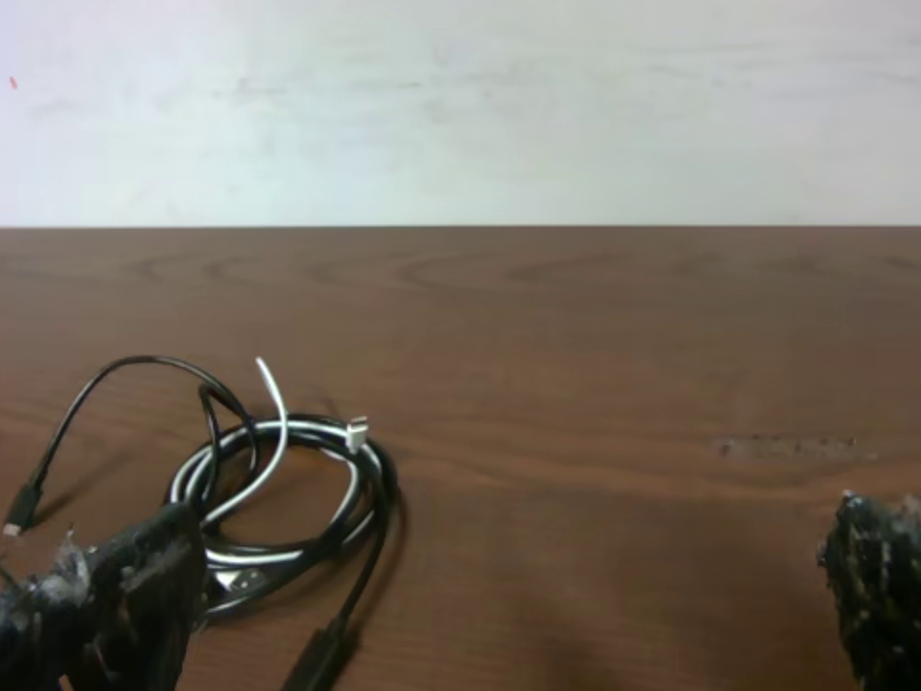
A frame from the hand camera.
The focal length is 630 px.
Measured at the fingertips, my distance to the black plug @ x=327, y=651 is 19.4 centimeters.
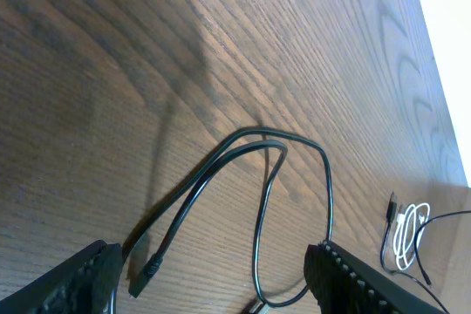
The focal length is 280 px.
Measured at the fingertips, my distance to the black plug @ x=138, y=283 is 9.6 centimeters.
